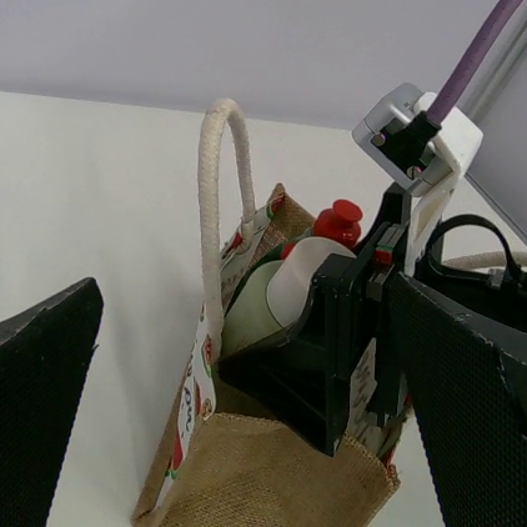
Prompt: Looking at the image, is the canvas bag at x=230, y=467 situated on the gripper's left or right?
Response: Left.

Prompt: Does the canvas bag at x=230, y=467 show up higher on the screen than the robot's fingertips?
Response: No.

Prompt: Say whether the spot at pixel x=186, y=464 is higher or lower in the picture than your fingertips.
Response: Lower.

